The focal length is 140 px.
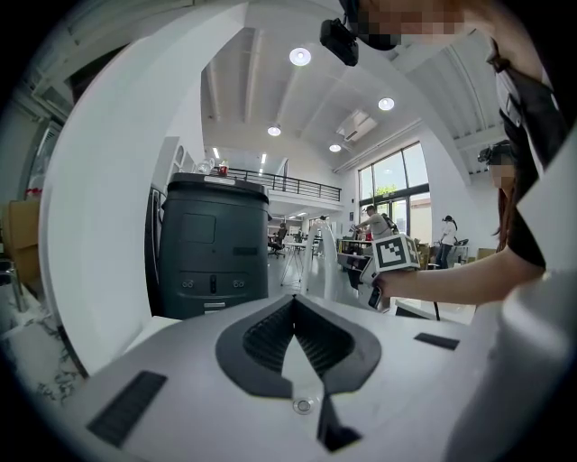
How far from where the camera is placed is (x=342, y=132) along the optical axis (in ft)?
14.351

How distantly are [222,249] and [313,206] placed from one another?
18.614 feet

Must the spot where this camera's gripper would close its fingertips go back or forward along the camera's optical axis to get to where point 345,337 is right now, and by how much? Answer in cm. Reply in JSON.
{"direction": "back", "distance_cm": 5.4}

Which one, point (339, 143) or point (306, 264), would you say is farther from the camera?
point (339, 143)

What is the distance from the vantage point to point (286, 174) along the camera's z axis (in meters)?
5.651

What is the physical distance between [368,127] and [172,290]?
6293mm

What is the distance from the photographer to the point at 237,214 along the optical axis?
0.608m

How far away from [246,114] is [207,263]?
5724 millimetres

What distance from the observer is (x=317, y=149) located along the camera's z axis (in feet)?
18.777

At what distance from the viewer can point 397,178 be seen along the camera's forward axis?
4.103 meters

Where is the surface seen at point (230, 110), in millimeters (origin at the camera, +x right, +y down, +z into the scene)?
(-2202, -4383, 3779)

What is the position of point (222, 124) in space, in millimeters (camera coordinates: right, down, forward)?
(-2666, -4148, 4185)

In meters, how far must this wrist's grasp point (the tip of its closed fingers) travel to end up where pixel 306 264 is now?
0.243

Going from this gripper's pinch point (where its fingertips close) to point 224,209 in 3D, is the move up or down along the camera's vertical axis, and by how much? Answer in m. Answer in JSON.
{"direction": "up", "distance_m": 0.146}

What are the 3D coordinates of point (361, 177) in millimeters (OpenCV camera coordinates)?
(3260, -2451, 5662)

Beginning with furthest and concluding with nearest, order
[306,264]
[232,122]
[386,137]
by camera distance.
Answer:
[232,122] > [386,137] > [306,264]

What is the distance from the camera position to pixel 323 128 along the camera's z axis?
460.4 cm

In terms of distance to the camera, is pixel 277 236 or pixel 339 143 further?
pixel 339 143

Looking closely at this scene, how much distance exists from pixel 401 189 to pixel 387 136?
1929mm

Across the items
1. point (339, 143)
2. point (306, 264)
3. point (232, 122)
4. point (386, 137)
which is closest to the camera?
point (306, 264)

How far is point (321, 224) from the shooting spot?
22.8 centimetres

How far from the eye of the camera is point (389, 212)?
453.4 cm

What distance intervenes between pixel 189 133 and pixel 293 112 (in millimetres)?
4003

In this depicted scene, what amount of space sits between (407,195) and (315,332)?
5.602 metres

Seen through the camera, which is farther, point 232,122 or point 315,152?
point 315,152

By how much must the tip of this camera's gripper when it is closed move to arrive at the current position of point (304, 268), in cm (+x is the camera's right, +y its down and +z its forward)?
(2.8, 4.8, 24.1)

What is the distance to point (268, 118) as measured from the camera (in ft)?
14.307
